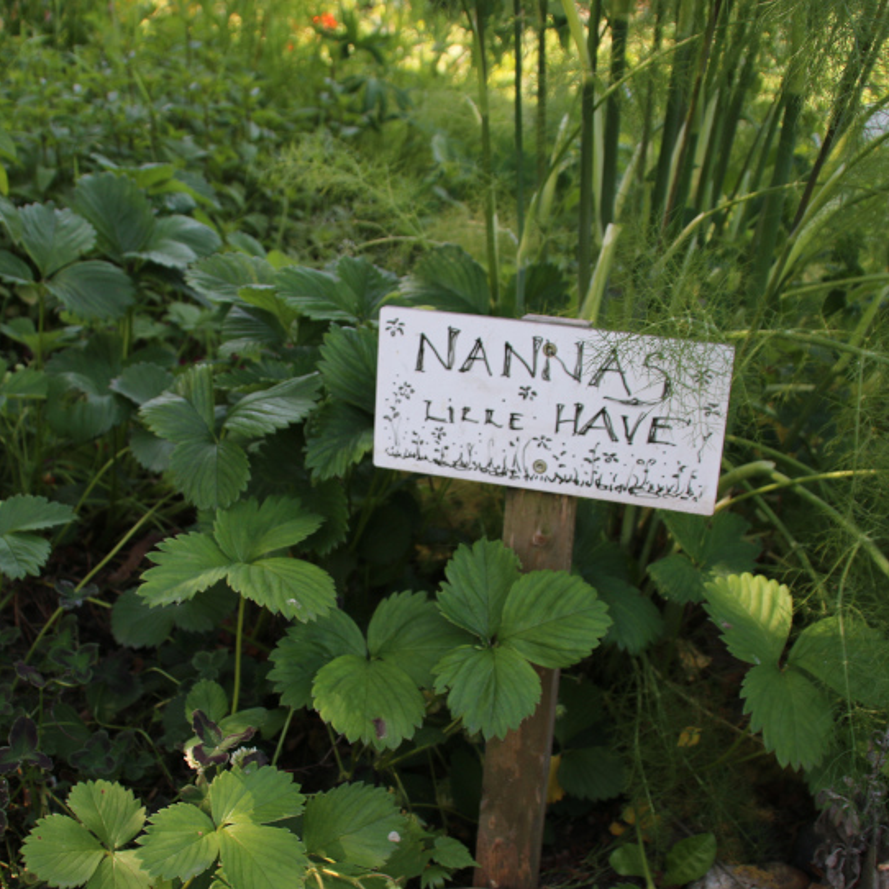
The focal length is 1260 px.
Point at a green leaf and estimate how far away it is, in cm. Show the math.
Pixel: (337, 291)
Endpoints: (273, 284), (394, 291)
Apparent size = √((394 − 273)² + (291 − 284)²) = 121 px
Actual size ≈ 8.3 cm
Distance = focal length × actual size ÷ apparent size = 1260 × 8.3 ÷ 121 = 86.4 cm
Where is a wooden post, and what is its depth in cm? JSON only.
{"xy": [533, 738], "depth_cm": 78.4}
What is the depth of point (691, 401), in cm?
71.1
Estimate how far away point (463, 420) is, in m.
0.748
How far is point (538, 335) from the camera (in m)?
0.722
